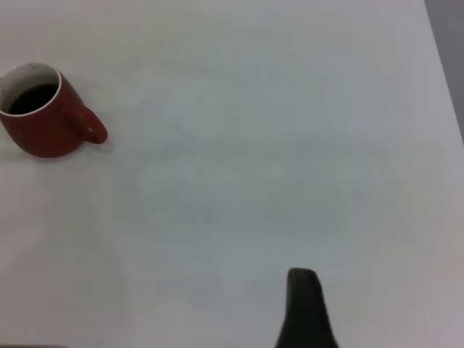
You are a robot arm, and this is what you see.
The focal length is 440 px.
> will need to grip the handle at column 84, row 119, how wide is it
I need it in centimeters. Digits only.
2.5
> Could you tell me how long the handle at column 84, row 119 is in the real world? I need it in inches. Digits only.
2.2
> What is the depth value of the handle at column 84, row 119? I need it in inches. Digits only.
20.6
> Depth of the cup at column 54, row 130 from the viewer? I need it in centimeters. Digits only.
52.5
